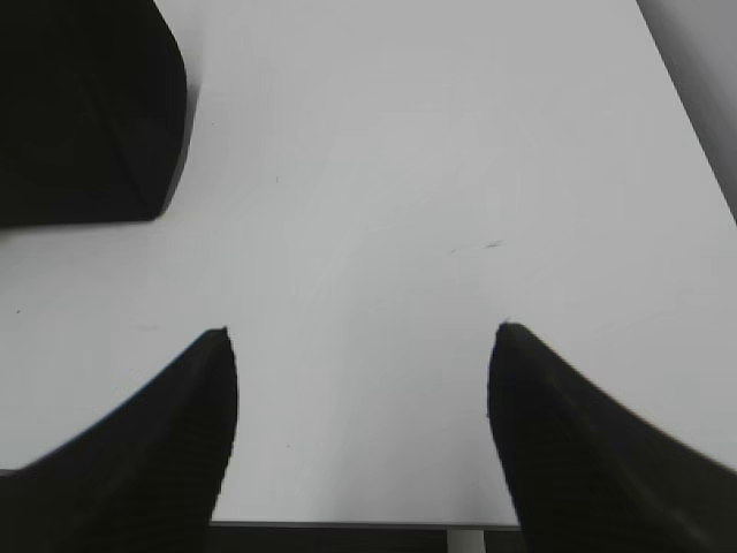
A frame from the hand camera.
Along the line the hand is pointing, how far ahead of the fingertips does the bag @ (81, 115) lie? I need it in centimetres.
21.4 cm
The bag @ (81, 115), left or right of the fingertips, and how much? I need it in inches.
5.8 in left
